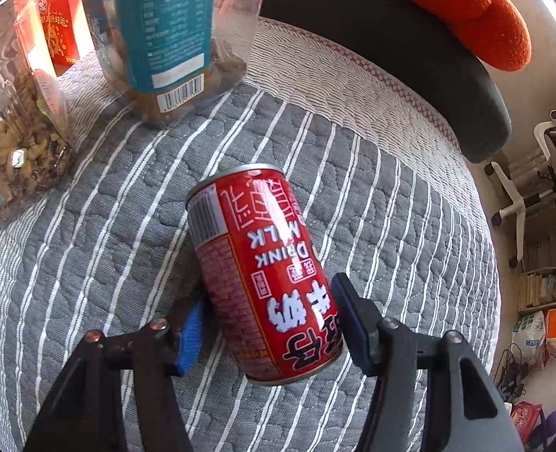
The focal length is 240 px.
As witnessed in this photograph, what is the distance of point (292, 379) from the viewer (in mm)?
81

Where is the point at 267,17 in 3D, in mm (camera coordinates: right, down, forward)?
(-13, -282, 227)

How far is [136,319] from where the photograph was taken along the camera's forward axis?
10.5 centimetres

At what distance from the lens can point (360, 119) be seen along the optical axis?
188 mm

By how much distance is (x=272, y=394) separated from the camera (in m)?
0.12

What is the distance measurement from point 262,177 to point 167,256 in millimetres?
69

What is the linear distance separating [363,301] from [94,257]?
0.466ft

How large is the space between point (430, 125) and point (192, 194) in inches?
11.44

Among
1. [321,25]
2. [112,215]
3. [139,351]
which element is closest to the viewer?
[139,351]

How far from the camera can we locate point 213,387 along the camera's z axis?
0.11m

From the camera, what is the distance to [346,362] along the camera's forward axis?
137 mm

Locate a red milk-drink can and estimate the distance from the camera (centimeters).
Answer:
[262,272], 8.7 centimeters

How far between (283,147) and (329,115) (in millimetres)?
57

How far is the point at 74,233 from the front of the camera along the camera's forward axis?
4.07 inches

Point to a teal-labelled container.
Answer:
(167, 38)

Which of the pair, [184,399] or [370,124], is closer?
[184,399]

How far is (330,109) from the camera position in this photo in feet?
0.59

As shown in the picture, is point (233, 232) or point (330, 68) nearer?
point (233, 232)

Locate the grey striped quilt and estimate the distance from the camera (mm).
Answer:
[90,246], 106 mm

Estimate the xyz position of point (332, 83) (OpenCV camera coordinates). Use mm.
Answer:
(53, -135, 193)
